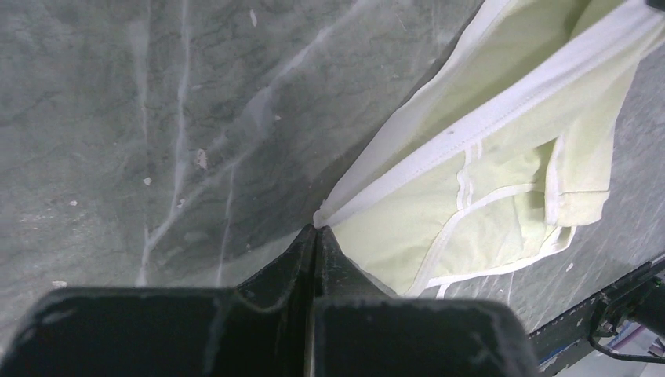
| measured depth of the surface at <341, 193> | 15.6 centimeters |
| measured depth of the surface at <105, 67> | 10.1 centimeters |
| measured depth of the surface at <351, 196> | 15.6 centimeters |
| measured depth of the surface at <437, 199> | 18.7 centimeters |
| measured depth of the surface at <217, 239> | 14.1 centimeters |
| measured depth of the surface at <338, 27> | 12.9 centimeters |
